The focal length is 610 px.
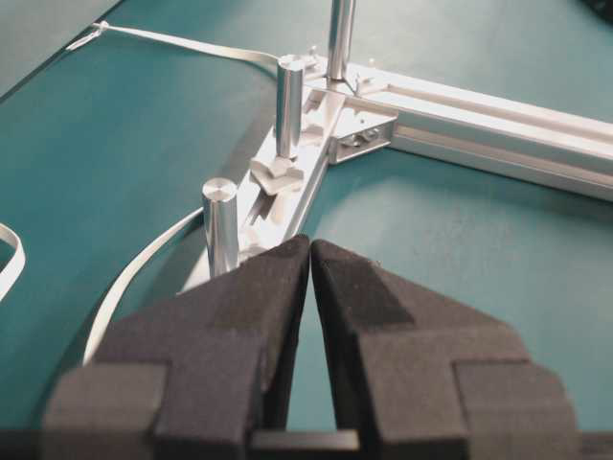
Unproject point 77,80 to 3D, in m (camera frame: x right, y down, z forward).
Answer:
(-0.134, -0.090, 0.374)

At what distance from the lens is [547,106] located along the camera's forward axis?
1.266ft

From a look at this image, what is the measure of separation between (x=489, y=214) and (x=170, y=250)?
0.165 meters

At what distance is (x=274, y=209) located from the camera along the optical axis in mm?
275

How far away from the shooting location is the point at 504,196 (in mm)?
329

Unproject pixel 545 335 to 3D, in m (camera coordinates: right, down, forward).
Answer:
(0.112, 0.049, 0.271)

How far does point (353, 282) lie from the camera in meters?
0.121

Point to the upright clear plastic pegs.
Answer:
(221,225)

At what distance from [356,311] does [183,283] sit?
18.6cm

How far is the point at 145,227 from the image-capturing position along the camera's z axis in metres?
0.299

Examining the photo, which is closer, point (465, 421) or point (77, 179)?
point (465, 421)

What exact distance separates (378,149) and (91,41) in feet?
0.677

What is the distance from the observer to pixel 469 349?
0.089m

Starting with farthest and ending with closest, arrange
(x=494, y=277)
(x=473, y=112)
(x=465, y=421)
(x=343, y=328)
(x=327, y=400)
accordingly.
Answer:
1. (x=473, y=112)
2. (x=494, y=277)
3. (x=327, y=400)
4. (x=343, y=328)
5. (x=465, y=421)

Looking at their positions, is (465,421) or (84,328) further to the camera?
(84,328)

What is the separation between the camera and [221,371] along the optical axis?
0.292 feet

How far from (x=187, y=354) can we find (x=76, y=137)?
0.278 metres

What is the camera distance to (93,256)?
286mm
